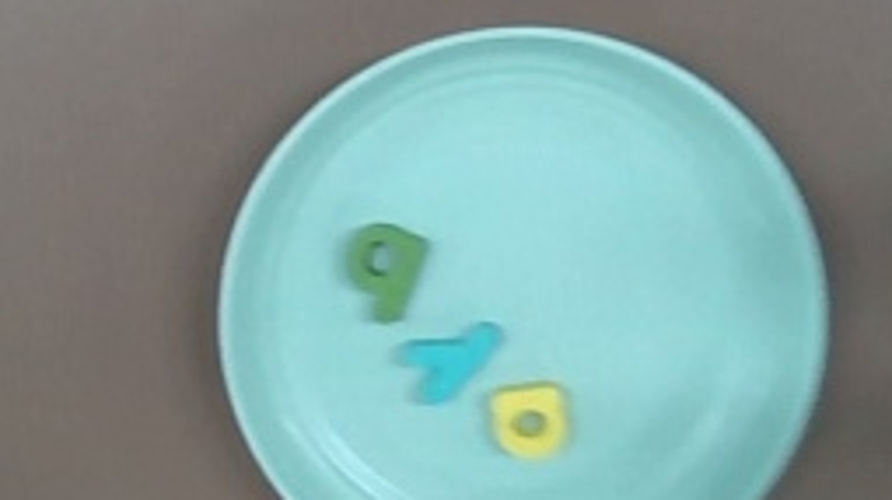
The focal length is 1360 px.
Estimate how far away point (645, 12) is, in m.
0.45
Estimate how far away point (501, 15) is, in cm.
45.8
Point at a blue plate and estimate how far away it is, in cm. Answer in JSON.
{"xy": [606, 215], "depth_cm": 46.1}
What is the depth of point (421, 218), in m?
0.47
